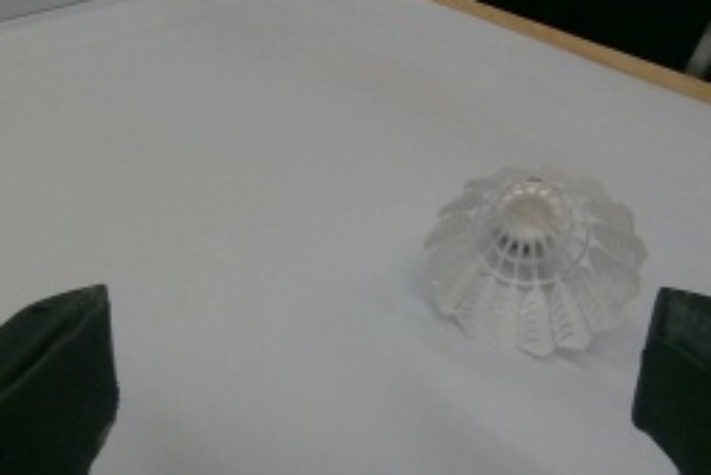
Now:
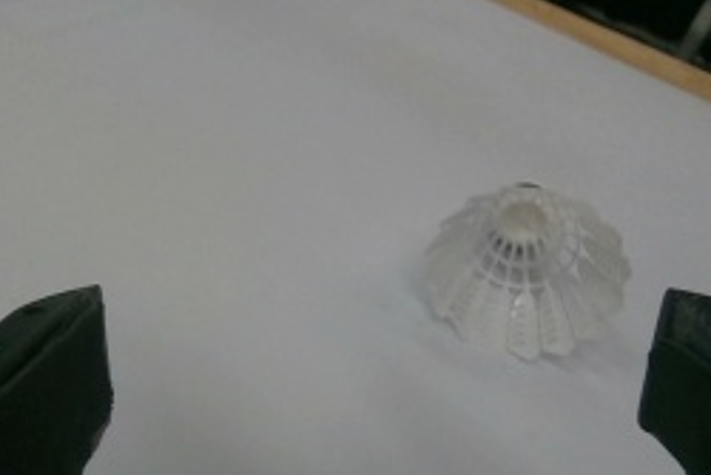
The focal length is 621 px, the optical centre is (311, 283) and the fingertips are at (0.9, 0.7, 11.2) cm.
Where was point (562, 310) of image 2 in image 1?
[575, 304]
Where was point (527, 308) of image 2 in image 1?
[538, 305]
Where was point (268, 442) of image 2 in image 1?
[262, 446]
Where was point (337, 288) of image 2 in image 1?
[334, 289]
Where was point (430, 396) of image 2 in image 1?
[436, 396]
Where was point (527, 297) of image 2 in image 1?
[537, 294]
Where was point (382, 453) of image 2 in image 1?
[385, 456]
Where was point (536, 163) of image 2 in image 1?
[538, 162]
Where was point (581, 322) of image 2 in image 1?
[596, 315]
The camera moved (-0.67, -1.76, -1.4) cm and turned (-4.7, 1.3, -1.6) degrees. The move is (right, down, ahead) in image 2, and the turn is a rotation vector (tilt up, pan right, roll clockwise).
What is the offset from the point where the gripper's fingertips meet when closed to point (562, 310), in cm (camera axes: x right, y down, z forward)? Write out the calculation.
Same point in image 1: (575, 304)
Lens distortion: small
Without the rotation = (575, 304) rotated by (4.7, -1.3, 1.6) degrees = (559, 260)
Parallax in y = 260 - 310 = -50 px
Pixels from centre = 260 - 283 = -23 px
Depth = (focal length * move down - pixels from centre * move ahead) / parallax = (621 * (-1.76) - (-23) * (-1.4)) / (-50) = (-1092.96 - 32.2) / (-50) = -1125.16 / (-50) = 22.5 cm
Right of the camera = (x - centre x) * depth / focal length = (562 - 311) * 22.5 / 621 = 9.1 cm
Down from the camera = (y - centre y) * depth / focal length = (310 - 283) * 22.5 / 621 = 1.0 cm
Offset = (right, down, depth) - fingertips = (9.1, 1.0, 22.5) - (0.9, 0.7, 11.2) = (8.2, 0.3, 11.3) cm
Is that point where the fingertips would close? no
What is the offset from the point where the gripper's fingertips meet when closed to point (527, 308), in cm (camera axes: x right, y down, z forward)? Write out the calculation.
Same point in image 1: (538, 305)
Lens distortion: small
Without the rotation = (538, 305) rotated by (4.7, -1.3, 1.6) degrees = (522, 260)
Parallax in y = 260 - 308 = -48 px
Pixels from centre = 260 - 283 = -23 px
Depth = (focal length * move down - pixels from centre * move ahead) / parallax = (621 * (-1.76) - (-23) * (-1.4)) / (-48) = (-1092.96 - 32.2) / (-48) = -1125.16 / (-48) = 23.4 cm
Right of the camera = (x - centre x) * depth / focal length = (527 - 311) * 23.4 / 621 = 8.1 cm
Down from the camera = (y - centre y) * depth / focal length = (308 - 283) * 23.4 / 621 = 0.9 cm
Offset = (right, down, depth) - fingertips = (8.1, 0.9, 23.4) - (0.9, 0.7, 11.2) = (7.2, 0.2, 12.2) cm
Is that point where the fingertips would close? no
